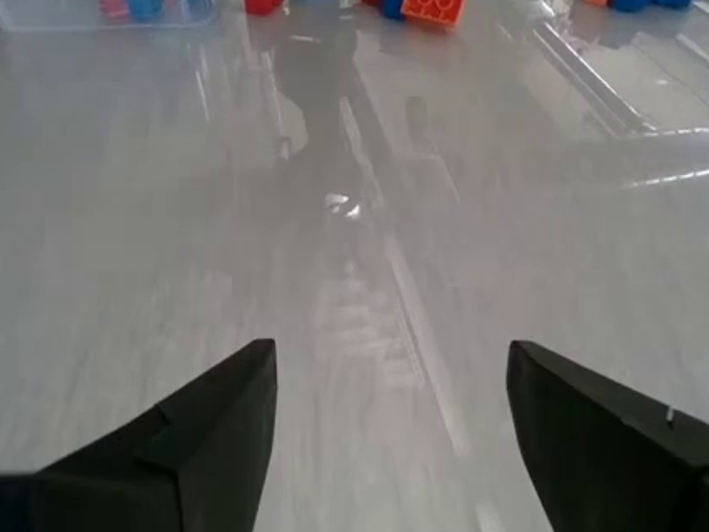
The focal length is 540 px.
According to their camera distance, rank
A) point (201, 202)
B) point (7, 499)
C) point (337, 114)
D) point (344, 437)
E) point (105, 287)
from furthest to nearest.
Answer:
1. point (337, 114)
2. point (201, 202)
3. point (105, 287)
4. point (344, 437)
5. point (7, 499)

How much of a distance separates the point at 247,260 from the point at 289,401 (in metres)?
0.081

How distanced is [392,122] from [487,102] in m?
0.071

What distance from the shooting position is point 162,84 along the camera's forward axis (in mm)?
383

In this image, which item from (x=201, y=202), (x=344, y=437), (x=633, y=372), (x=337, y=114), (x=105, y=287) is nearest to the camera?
(x=344, y=437)

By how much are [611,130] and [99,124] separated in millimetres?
330

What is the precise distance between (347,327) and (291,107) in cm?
18.7

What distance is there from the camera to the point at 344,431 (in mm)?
206

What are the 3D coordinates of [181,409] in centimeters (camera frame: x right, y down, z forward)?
(-2.4, 2.0, 7.3)

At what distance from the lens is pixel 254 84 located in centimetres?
38.5

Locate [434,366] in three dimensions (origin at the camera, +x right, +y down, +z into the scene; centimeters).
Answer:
(3.3, 4.2, 22.7)

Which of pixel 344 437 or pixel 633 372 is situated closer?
pixel 344 437

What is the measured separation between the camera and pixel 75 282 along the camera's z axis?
0.254 meters

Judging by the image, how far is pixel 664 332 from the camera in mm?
242

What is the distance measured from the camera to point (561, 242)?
0.280 meters

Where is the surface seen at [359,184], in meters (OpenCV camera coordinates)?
(0.002, -0.046, 0.310)

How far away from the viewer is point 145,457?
0.061m

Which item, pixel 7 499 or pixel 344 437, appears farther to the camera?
pixel 344 437

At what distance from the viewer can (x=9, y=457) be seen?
19.4 cm

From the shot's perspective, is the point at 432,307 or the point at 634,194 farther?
the point at 634,194

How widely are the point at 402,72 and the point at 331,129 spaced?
0.297 feet

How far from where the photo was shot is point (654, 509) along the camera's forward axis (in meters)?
0.064

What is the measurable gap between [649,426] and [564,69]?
1.292ft
